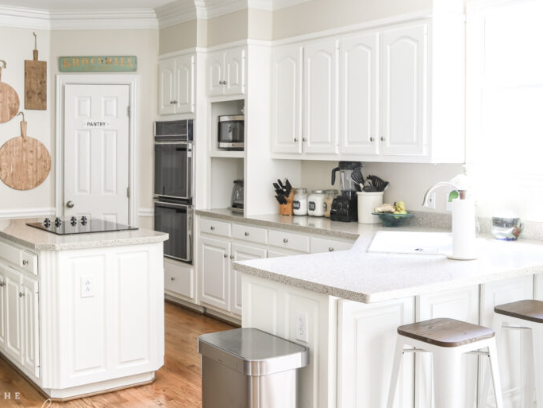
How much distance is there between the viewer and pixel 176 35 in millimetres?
6038

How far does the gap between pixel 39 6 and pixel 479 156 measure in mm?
4104

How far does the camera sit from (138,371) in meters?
3.98

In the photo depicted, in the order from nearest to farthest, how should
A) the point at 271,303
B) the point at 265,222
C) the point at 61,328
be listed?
1. the point at 271,303
2. the point at 61,328
3. the point at 265,222

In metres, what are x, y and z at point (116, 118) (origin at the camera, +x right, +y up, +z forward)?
(-1.40, 0.78, 6.29)

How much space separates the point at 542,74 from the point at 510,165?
56 cm

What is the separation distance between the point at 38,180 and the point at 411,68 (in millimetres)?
3734

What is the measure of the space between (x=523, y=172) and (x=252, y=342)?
6.94 feet

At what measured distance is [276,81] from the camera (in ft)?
17.5

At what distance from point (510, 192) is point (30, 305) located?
9.26 ft

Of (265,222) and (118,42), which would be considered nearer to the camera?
(265,222)

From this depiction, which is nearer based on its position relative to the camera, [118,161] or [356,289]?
[356,289]

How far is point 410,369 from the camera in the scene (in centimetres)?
280

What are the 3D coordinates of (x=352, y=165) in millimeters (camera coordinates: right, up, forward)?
(598, 286, 5010)

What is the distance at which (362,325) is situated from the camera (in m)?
2.61

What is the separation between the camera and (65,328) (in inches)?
148

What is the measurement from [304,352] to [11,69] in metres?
4.71

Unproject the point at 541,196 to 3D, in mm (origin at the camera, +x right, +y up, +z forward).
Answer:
(1541, 45, 3851)

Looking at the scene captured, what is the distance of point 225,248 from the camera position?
5412 mm

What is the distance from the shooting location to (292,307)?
2.69m

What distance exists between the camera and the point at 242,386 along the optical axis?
2465 mm

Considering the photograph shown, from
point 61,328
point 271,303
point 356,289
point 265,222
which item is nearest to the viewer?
point 356,289

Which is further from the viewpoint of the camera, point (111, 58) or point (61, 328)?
point (111, 58)
